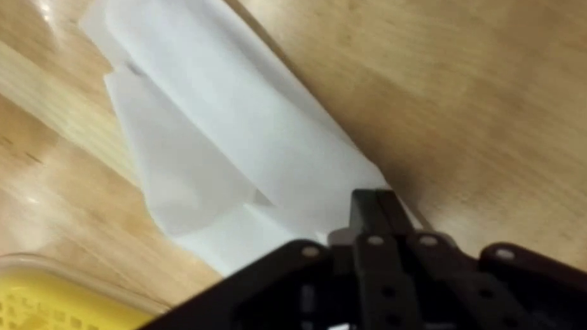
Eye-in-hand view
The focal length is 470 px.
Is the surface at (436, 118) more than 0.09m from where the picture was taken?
Yes.

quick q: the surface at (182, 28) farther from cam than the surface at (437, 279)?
Yes.

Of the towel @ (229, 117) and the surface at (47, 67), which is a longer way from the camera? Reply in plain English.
That would be the surface at (47, 67).

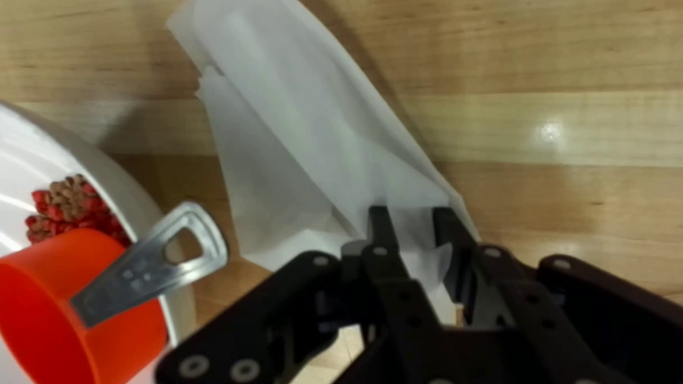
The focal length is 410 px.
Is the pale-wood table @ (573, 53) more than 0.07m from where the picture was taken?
Yes.

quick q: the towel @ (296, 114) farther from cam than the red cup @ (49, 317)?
No.

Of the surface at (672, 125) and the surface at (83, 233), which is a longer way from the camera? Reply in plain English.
That would be the surface at (83, 233).

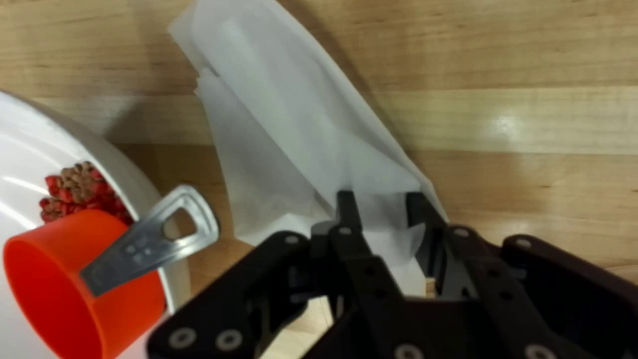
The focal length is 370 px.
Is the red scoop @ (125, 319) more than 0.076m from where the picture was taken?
Yes.

